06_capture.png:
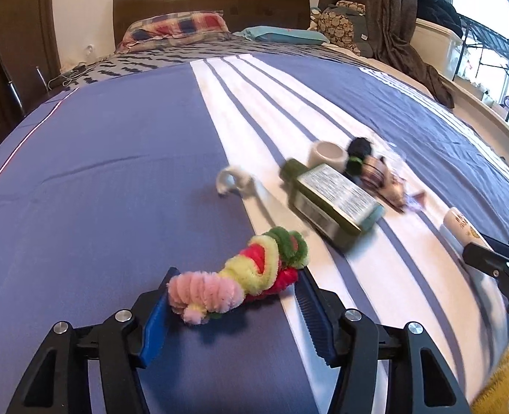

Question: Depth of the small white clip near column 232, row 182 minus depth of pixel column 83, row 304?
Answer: 3.1 inches

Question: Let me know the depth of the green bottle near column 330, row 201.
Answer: 5.5 inches

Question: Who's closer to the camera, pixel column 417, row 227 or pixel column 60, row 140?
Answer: Pixel column 417, row 227

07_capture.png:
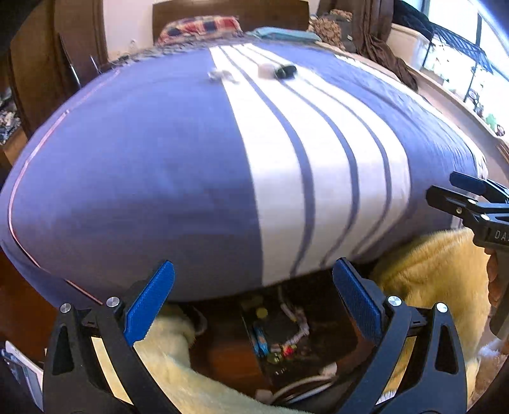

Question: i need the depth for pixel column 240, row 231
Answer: 6.7 inches

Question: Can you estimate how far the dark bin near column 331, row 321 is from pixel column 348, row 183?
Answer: 19.5 inches

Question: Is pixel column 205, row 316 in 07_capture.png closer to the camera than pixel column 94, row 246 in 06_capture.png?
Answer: No

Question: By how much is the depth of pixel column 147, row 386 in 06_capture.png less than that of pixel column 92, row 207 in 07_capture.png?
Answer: 2.3 inches

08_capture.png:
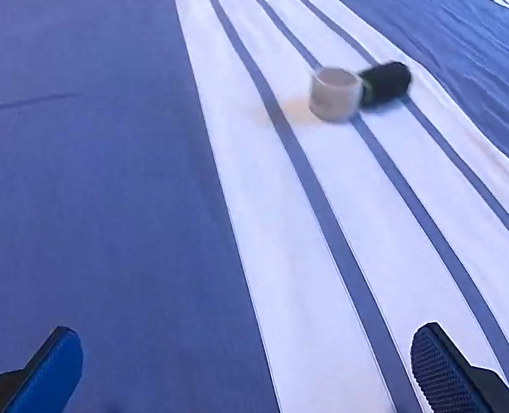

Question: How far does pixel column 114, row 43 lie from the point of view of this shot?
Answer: 13.7 inches

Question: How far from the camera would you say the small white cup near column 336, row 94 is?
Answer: 9.9 inches

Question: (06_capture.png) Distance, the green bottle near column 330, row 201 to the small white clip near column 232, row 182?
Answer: 3.1 inches

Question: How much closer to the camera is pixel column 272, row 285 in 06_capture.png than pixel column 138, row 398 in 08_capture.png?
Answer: 1.3 inches

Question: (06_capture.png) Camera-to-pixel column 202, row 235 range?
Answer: 5.8 inches

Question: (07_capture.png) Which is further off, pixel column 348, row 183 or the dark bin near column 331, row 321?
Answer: The dark bin near column 331, row 321

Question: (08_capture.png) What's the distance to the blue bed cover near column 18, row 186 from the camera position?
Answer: 8.2 inches

